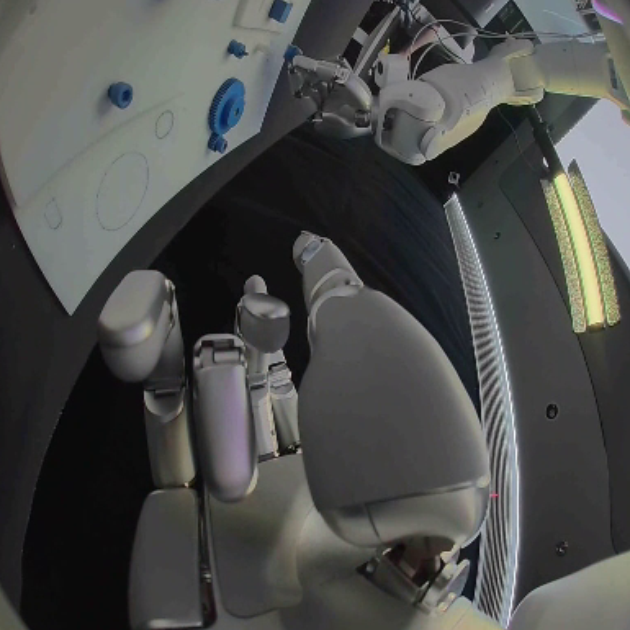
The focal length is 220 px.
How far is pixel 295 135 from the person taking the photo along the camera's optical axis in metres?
1.074

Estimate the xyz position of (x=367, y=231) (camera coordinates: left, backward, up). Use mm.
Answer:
(-261, -1060, 335)

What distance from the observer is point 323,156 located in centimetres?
114.6

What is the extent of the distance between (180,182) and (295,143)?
100.5 cm

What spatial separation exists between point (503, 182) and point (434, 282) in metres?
1.544

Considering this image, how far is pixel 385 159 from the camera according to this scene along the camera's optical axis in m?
1.853

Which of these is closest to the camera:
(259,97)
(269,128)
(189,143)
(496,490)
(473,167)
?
(189,143)

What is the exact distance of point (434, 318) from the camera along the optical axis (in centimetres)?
113.5

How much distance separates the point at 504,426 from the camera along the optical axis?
93.6cm

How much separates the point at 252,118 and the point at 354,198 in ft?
2.976

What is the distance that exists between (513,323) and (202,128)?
1.765m

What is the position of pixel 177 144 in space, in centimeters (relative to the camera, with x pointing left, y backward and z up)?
(14.7, -18.5, 14.7)

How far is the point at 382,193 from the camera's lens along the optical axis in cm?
140.3

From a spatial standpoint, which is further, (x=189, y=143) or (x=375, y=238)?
(x=375, y=238)

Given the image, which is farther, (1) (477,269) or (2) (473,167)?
(2) (473,167)

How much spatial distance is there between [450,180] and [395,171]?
1.168 meters

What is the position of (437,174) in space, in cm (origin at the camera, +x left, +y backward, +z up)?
(-158.3, -239.9, 147.3)

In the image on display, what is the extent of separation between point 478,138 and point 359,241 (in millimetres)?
2495

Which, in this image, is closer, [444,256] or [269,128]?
[269,128]

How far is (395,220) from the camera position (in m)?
1.333

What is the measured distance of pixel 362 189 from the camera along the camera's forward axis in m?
1.250

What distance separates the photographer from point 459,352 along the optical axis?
46.54 inches

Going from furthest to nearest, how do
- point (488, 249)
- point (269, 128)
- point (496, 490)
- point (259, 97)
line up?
1. point (488, 249)
2. point (496, 490)
3. point (269, 128)
4. point (259, 97)
